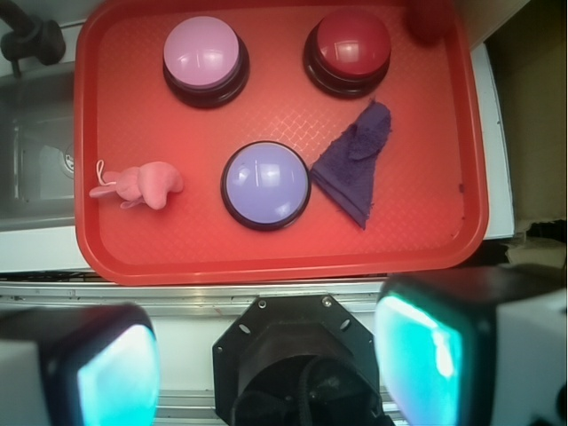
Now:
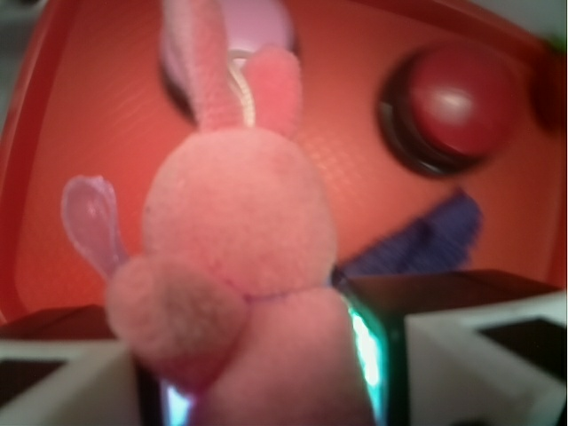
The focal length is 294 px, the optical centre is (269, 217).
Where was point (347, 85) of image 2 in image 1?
[283, 58]
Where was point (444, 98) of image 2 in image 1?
[340, 47]
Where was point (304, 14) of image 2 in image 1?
[244, 23]
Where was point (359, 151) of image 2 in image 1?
[302, 95]
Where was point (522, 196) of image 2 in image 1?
[418, 93]
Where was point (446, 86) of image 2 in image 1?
[338, 39]
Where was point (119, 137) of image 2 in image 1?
[151, 130]
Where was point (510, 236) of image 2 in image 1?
[418, 120]
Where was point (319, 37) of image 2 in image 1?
[257, 35]
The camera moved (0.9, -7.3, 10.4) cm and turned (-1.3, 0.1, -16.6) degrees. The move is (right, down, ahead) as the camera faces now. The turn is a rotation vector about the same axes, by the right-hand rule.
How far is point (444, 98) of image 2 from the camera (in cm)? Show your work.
Match in image 1: (340, 47)
Lens distortion: too large to triangulate
Estimated depth ~ 15.9 cm
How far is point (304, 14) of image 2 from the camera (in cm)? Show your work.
Match in image 1: (244, 23)
Lens distortion: too large to triangulate
Estimated depth ~ 19.2 cm
